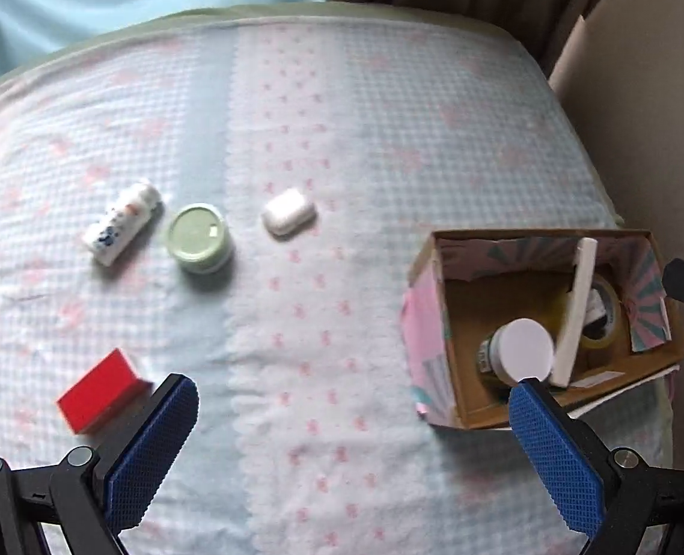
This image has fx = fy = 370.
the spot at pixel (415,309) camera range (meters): 0.360
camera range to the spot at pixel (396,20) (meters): 0.562
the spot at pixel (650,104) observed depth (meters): 0.480
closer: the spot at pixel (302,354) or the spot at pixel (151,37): spot at pixel (302,354)
